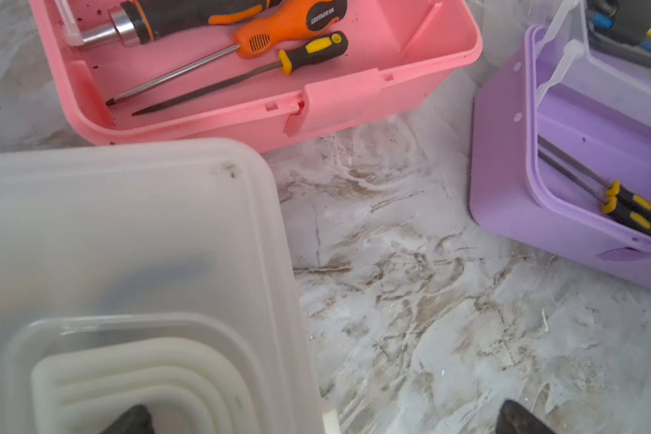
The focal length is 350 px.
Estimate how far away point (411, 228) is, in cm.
27.9
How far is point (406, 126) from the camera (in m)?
0.303
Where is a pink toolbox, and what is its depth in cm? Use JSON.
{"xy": [354, 79], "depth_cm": 19.1}
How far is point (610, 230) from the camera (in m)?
0.240
